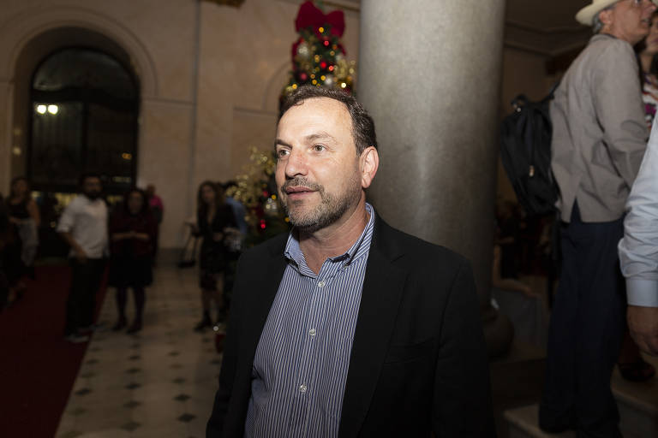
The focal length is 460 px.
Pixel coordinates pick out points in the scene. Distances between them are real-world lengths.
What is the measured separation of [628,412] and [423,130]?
1819 mm

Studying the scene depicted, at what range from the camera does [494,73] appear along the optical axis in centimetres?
259

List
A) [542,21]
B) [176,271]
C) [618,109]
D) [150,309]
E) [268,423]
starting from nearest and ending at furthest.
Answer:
1. [268,423]
2. [618,109]
3. [150,309]
4. [176,271]
5. [542,21]

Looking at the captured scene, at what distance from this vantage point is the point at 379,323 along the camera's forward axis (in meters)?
1.38

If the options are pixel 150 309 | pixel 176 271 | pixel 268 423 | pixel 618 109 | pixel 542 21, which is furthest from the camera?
pixel 542 21

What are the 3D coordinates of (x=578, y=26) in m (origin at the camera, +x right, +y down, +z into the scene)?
(7.23, -5.57, 13.42)

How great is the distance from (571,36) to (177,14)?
465 inches

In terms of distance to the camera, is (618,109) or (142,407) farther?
(142,407)

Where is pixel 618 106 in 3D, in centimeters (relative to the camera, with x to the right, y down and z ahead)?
(131, -51, 210)

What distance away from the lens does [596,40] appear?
2.36 meters

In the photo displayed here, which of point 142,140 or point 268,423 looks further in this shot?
point 142,140

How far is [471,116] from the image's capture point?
2.49 metres

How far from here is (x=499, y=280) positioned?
17.9ft

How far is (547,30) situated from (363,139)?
15359 mm

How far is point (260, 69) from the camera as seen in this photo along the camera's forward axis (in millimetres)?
12141

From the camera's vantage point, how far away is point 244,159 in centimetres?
1208

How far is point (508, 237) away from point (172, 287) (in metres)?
6.26

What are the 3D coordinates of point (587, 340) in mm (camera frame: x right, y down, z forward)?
(1184, 555, 2125)

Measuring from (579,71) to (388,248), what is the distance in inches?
61.9

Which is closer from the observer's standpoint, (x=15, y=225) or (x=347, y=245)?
(x=347, y=245)

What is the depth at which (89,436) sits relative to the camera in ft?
11.1

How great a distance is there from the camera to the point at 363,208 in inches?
65.7

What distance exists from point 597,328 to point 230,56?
11.3m
